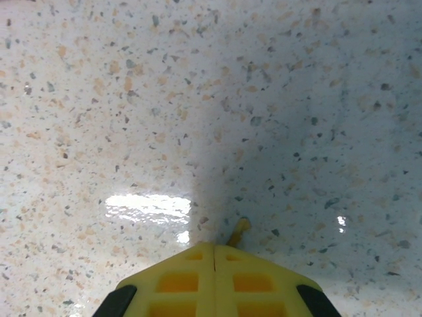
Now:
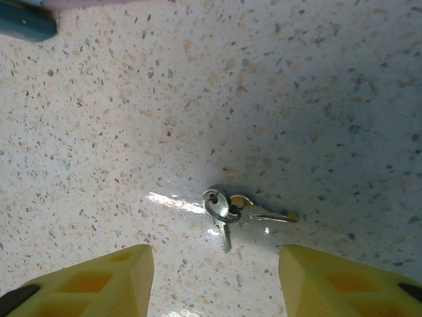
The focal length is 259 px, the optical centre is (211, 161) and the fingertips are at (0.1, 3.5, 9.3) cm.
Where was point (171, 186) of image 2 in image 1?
[81, 214]
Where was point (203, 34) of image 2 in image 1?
[76, 37]
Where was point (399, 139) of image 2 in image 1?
[300, 124]
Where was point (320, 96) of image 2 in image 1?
[214, 90]
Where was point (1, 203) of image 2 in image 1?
out of view
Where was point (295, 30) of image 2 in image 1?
[174, 22]
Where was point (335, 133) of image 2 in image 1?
[238, 128]
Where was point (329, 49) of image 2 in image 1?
[213, 38]
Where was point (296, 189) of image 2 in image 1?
[211, 194]
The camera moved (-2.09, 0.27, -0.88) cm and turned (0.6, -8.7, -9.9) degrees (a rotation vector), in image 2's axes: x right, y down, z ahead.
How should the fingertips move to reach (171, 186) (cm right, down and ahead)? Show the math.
Match in image 1: (81, 214)
Lens distortion: small
Without the rotation = (81, 214) rotated by (-0.6, 8.7, 9.9) degrees = (120, 195)
Shift in x = 120 - 171 = -51 px
Pixels from centre = 120 - 211 = -91 px
Depth = (focal length · move right - pixels from centre · move ahead) / shift = (259 · (-2.09) - (-91) · (-0.88)) / (-51) = (-541.31 - 80.08) / (-51) = -621.39 / (-51) = 12.2 cm
Right of the camera = (x - centre x) · depth / focal length = (171 - 211) · 12.2 / 259 = -1.9 cm
Down from the camera = (y - centre y) · depth / focal length = (186 - 161) · 12.2 / 259 = 1.2 cm
Offset = (right, down, depth) - fingertips = (-1.9, 1.2, 12.2) - (0.1, 3.5, 9.3) = (-2.0, -2.3, 2.9) cm
If I closed now, would that point be between the fingertips? no
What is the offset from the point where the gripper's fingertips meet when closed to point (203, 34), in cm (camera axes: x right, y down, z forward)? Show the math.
Match in image 1: (76, 37)
Lens distortion: small
Without the rotation = (76, 37) rotated by (-0.6, 8.7, 9.9) degrees = (144, 31)
Shift in x = 144 - 203 = -59 px
Pixels from centre = 144 - 211 = -67 px
Depth = (focal length · move right - pixels from centre · move ahead) / shift = (259 · (-2.09) - (-67) · (-0.88)) / (-59) = (-541.31 - 58.96) / (-59) = -600.27 / (-59) = 10.2 cm
Right of the camera = (x - centre x) · depth / focal length = (203 - 211) · 10.2 / 259 = -0.3 cm
Down from the camera = (y - centre y) · depth / focal length = (34 - 161) · 10.2 / 259 = -5.0 cm
Offset = (right, down, depth) - fingertips = (-0.3, -5.0, 10.2) - (0.1, 3.5, 9.3) = (-0.4, -8.5, 0.9) cm
If I closed now, would that point be between the fingertips? no
